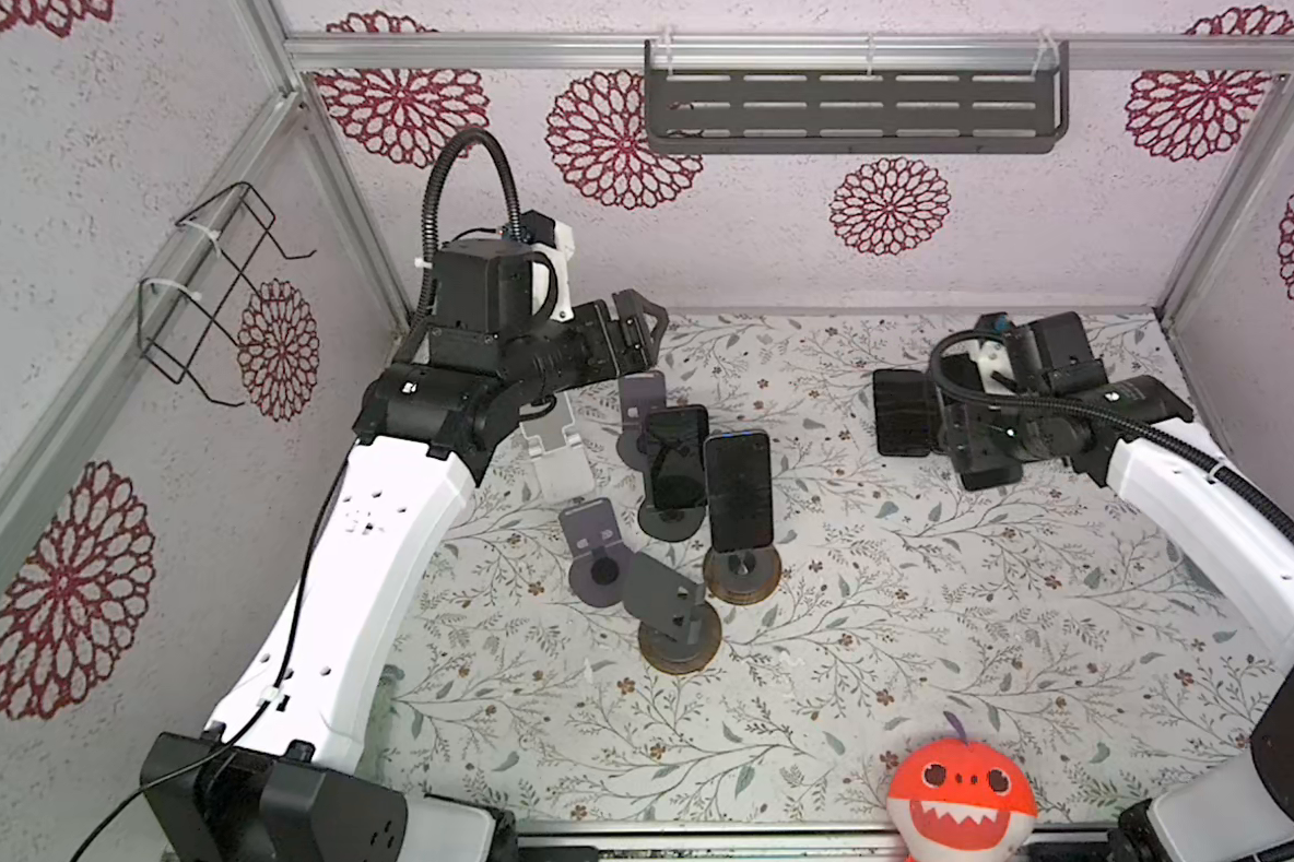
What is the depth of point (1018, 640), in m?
0.916
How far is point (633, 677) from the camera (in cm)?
89.0
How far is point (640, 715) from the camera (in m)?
0.863
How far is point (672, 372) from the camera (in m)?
1.171
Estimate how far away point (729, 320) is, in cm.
123.2
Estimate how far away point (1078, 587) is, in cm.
95.8
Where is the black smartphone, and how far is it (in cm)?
(902, 424), 110.2 cm
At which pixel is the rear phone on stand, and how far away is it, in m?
(677, 439), 1.069 m
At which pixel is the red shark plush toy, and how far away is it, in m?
(956, 799), 0.732 m
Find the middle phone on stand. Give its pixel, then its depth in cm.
(742, 463), 86.8 cm
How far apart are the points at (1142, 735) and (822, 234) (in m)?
0.744
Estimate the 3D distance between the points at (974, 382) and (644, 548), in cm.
44.8
